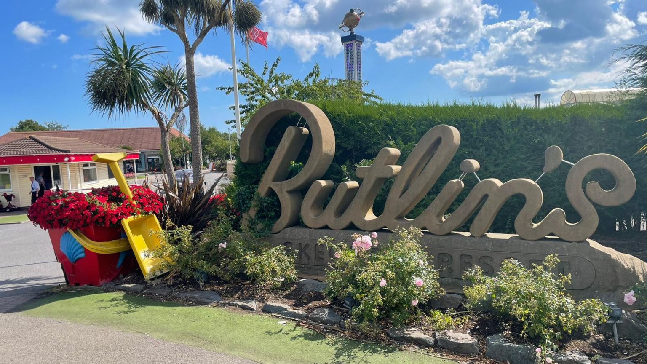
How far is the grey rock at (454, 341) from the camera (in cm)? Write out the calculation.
Endpoints: (435, 337), (479, 347)
Physical size ≈ 39.8 cm
Size in pixels = √((479 - 435)² + (347 - 337)²) = 45 px
Focal length ≈ 410 px
Distance from the camera = focal length · physical size / size in pixels = 410 · 39.8 / 45 = 362.6 cm
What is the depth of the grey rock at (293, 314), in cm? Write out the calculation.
Endpoints: (280, 312), (306, 315)
Physical size ≈ 28.8 cm
Size in pixels = √((306 - 280)² + (315 - 312)²) = 26 px
Distance from the camera = focal length · physical size / size in pixels = 410 · 28.8 / 26 = 454.2 cm
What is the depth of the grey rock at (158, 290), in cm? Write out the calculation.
Endpoints: (147, 290), (170, 293)
Physical size ≈ 31.4 cm
Size in pixels = √((170 - 147)² + (293 - 290)²) = 23 px
Distance from the camera = focal length · physical size / size in pixels = 410 · 31.4 / 23 = 559.7 cm
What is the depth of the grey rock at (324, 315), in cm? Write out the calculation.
Endpoints: (308, 314), (340, 321)
Physical size ≈ 35.3 cm
Size in pixels = √((340 - 308)² + (321 - 314)²) = 33 px
Distance from the camera = focal length · physical size / size in pixels = 410 · 35.3 / 33 = 438.6 cm
